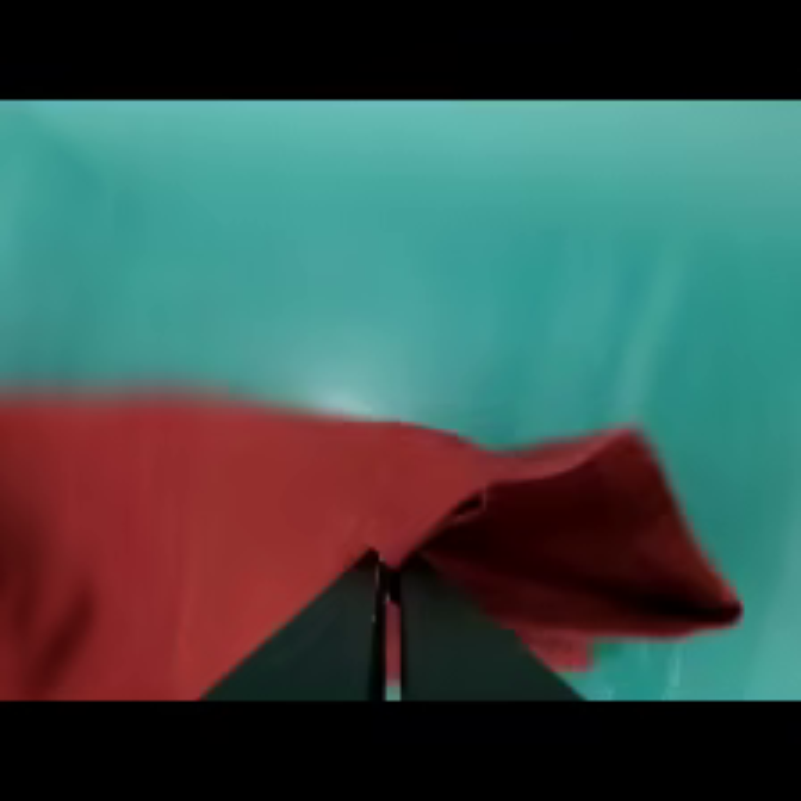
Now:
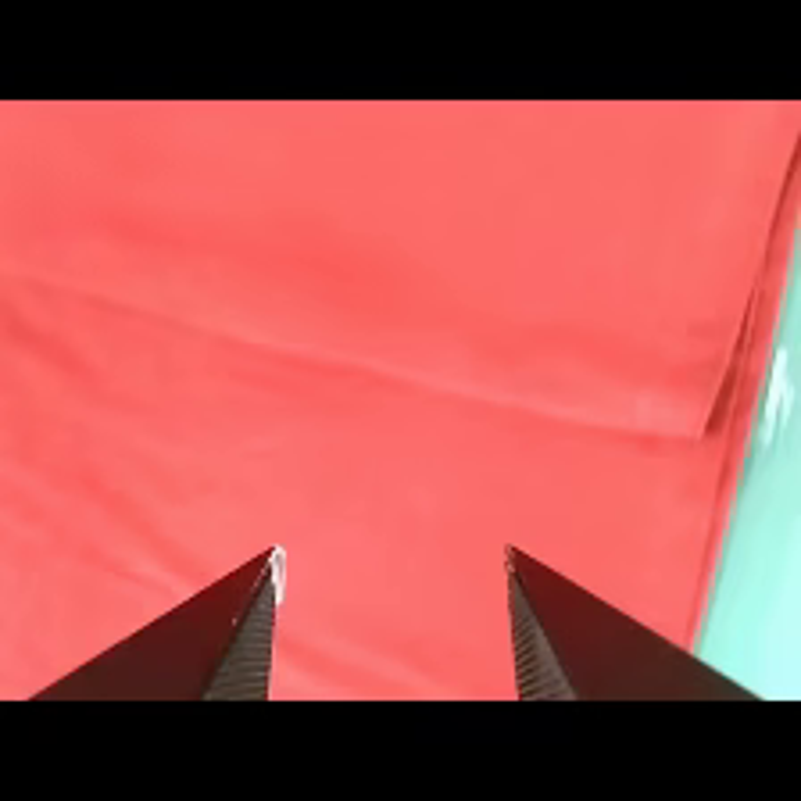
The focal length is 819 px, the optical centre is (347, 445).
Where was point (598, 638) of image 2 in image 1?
on the gripper
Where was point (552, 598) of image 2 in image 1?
on the gripper
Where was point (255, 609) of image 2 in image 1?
on the gripper
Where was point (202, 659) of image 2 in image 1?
on the gripper
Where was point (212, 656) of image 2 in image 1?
on the gripper
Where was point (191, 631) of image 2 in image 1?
on the gripper
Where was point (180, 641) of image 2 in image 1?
on the gripper
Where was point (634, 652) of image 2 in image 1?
on the gripper
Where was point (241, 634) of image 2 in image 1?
on the gripper
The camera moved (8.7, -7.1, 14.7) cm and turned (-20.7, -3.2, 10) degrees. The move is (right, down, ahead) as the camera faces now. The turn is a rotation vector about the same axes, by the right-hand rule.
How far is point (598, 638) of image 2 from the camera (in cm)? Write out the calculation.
Same point in image 1: it moves with the camera, so can't triangulate
Depth ~ 12.1 cm
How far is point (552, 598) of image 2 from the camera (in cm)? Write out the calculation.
Same point in image 1: it moves with the camera, so can't triangulate
Depth ~ 13.7 cm
